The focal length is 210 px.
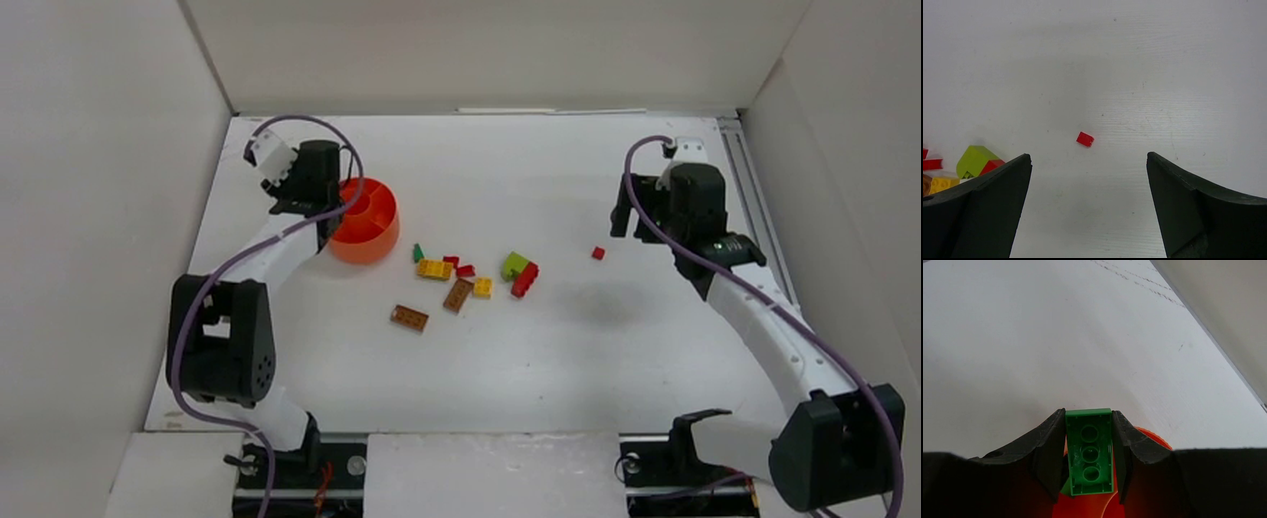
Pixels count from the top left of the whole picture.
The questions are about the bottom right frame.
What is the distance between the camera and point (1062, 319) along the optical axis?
0.950 ft

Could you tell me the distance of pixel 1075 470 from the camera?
14.6 cm

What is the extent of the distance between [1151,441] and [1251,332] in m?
0.38

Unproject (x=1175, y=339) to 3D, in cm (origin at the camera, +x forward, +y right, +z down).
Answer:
(34.9, 13.1, -8.8)

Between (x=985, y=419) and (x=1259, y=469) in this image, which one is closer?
(x=1259, y=469)

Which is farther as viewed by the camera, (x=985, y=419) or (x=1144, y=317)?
(x=1144, y=317)

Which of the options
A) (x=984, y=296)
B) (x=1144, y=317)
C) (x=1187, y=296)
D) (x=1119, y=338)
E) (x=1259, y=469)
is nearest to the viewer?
(x=1259, y=469)

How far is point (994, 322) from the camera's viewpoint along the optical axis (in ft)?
0.85

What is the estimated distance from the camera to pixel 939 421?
0.22 metres

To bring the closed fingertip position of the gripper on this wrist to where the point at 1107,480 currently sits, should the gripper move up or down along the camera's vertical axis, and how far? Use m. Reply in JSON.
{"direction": "down", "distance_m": 0.047}

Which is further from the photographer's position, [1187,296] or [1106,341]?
[1187,296]

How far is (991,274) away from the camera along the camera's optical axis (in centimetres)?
26.9

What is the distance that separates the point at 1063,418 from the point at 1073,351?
0.17 m

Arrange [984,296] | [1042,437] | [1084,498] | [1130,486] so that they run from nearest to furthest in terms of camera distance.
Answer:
[1130,486] → [1042,437] → [1084,498] → [984,296]

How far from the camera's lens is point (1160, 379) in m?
0.33

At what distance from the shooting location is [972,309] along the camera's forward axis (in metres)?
0.25

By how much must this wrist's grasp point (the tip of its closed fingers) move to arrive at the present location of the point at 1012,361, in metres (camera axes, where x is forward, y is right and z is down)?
(0.110, -0.098, -0.054)

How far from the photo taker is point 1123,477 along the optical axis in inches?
3.29

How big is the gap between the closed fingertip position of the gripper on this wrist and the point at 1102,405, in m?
0.14

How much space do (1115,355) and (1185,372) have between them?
0.13 meters

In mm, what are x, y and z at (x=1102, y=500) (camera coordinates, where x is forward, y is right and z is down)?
(170, 5, 88)

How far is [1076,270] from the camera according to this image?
1.015 ft

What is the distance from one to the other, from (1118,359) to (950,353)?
211 millimetres

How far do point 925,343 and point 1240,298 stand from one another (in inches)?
17.49

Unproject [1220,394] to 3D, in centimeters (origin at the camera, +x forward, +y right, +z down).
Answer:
(36.1, 21.4, 0.4)

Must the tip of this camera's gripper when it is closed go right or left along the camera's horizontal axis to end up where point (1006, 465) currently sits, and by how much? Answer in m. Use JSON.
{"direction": "left", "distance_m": 0.017}

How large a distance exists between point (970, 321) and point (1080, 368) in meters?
0.14
